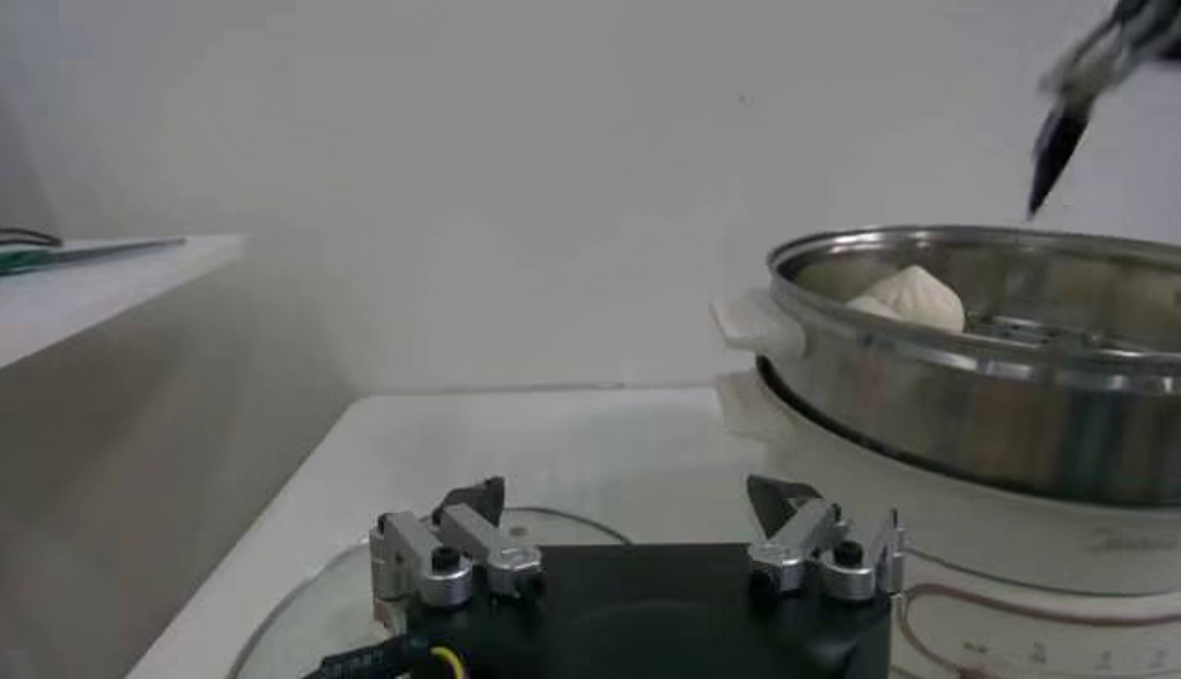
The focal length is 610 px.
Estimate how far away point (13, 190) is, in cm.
65.6
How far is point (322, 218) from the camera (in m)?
0.667
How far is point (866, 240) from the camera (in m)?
0.493
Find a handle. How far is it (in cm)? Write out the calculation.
Location: (757, 329)
Endpoints: (716, 323), (798, 323)
Span in pixels = 798 − 716 = 82 px
True span ≈ 4.9 cm
Distance from the camera = focal length × true span / span in pixels = 610 × 4.9 / 82 = 36.5 cm
